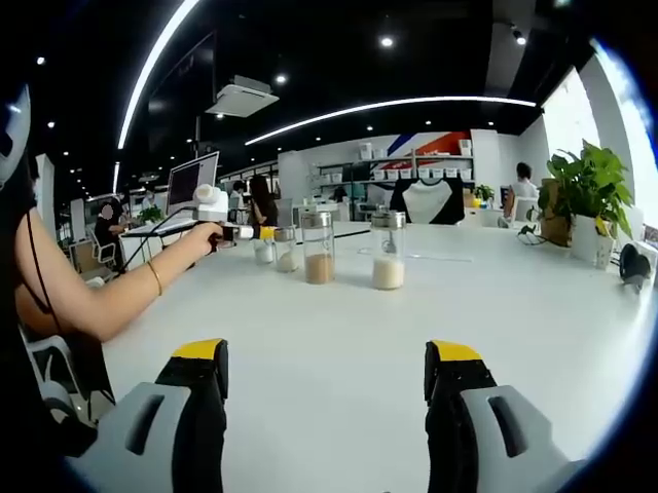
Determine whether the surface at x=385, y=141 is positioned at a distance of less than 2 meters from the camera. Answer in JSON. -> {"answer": false}
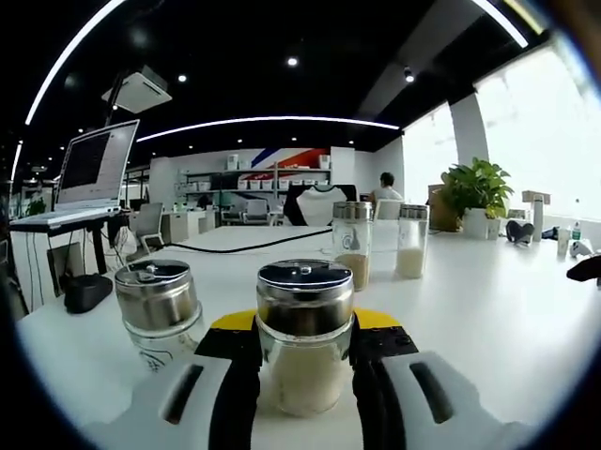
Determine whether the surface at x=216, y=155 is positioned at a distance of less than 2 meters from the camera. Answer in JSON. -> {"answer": false}
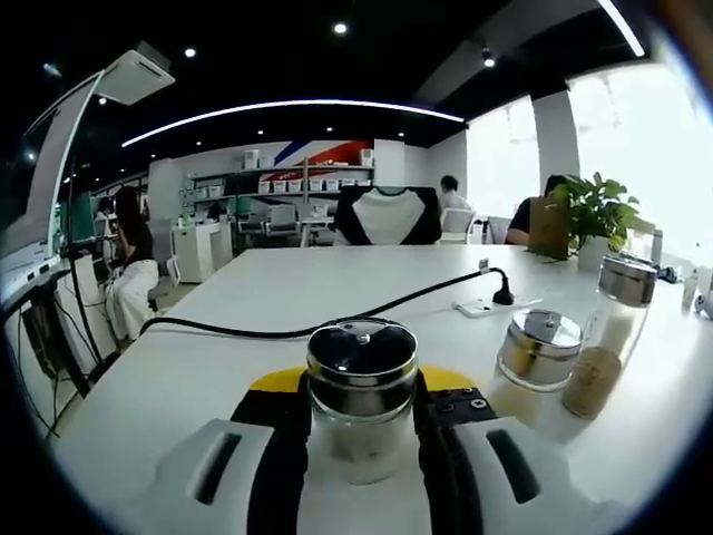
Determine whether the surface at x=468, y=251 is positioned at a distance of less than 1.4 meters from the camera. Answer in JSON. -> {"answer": true}
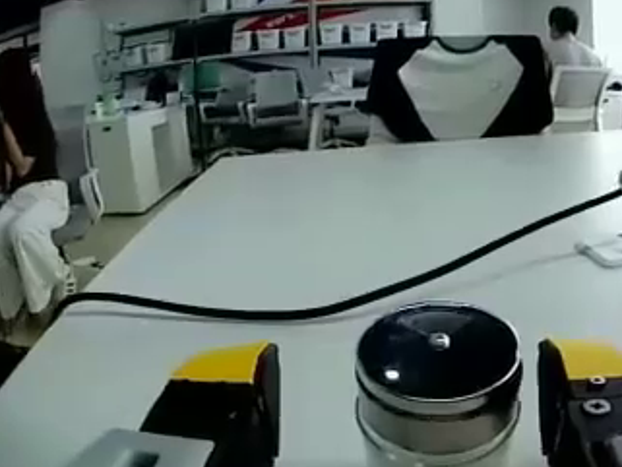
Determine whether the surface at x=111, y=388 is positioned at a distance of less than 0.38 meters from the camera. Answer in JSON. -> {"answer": true}
